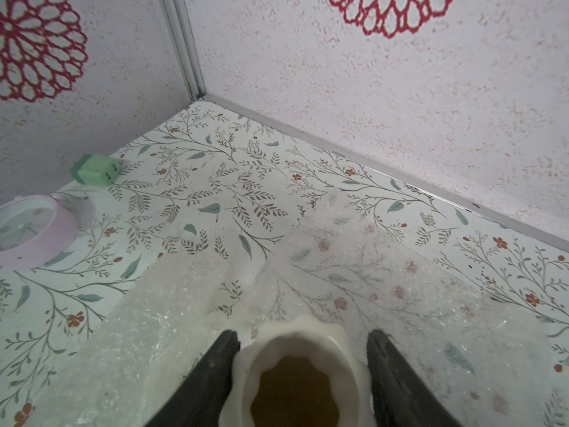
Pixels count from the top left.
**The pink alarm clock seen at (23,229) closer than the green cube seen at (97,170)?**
Yes

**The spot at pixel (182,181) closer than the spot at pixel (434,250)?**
No

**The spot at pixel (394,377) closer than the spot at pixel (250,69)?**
Yes

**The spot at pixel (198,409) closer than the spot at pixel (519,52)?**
Yes

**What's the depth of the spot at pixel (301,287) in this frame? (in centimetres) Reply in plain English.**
Depth: 29.3 centimeters.

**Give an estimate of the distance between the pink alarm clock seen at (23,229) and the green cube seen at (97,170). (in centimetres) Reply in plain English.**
10.5 centimeters or so.

